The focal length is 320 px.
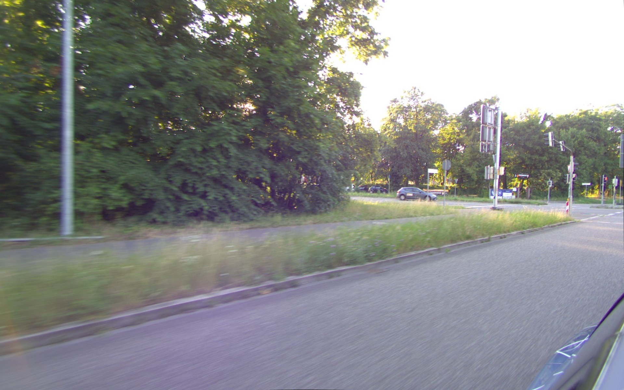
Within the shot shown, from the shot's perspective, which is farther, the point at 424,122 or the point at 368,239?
the point at 424,122

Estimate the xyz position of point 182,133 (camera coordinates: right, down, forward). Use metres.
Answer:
(-3.75, -1.67, 9.69)

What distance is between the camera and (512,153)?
54.8 m

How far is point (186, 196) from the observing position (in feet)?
31.8

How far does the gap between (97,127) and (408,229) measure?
891 centimetres

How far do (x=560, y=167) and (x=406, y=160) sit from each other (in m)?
26.5

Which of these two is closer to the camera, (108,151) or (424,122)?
(108,151)

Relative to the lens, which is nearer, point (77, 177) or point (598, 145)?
point (77, 177)

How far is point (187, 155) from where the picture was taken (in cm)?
958

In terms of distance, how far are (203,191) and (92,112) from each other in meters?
4.26

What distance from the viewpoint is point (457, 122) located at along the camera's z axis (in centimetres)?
7024

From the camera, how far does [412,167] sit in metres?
53.3

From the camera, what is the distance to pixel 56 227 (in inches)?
317

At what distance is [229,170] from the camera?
409 inches

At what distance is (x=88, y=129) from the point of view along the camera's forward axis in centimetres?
873

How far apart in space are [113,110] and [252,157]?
4264 mm

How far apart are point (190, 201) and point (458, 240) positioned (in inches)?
307

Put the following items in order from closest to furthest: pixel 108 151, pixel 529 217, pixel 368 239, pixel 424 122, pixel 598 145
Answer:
pixel 368 239
pixel 108 151
pixel 529 217
pixel 424 122
pixel 598 145

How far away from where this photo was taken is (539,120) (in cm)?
5418

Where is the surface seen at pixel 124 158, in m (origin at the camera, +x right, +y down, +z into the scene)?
(-5.10, -0.89, 9.01)

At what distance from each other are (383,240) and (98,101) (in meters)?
7.51

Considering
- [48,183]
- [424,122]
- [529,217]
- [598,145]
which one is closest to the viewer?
[48,183]

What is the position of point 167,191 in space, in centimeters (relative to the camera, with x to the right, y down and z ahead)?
(-423, 1, 974)
